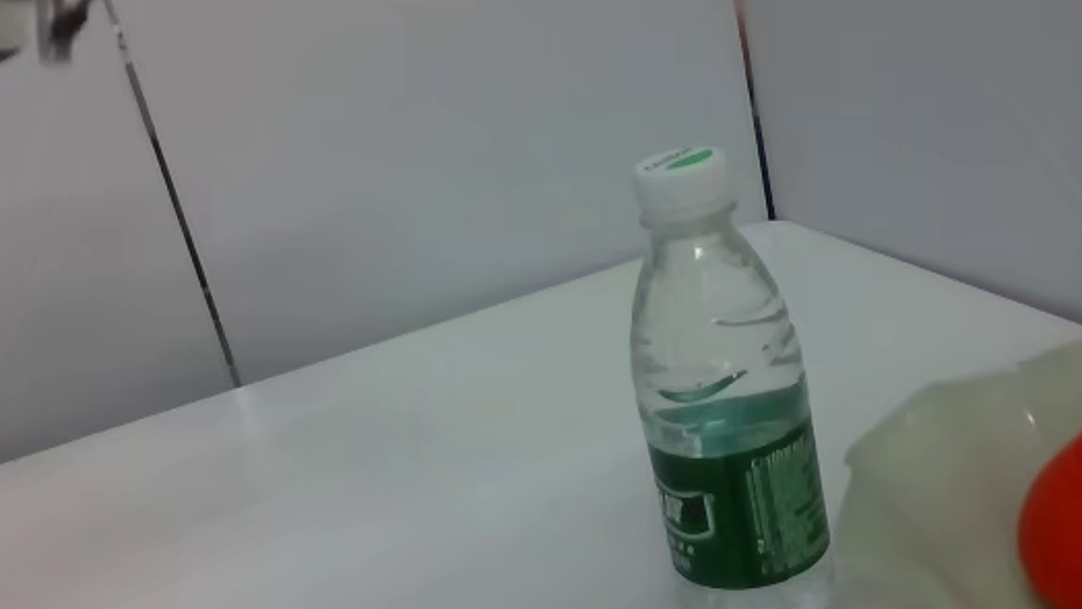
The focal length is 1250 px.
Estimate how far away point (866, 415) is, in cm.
62.7
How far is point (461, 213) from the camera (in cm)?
90.0
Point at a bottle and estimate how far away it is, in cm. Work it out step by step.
Position in the image: (717, 354)
Endpoints: (642, 413), (807, 385)
Apparent span = √((807 - 642)² + (413 - 385)²) = 167 px
Real span ≈ 5.8 cm
Depth = focal length · real span / apparent span = 1250 · 5.8 / 167 = 43.4 cm
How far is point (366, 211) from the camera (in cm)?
87.8
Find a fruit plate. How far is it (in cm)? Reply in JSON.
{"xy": [946, 471], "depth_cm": 48.4}
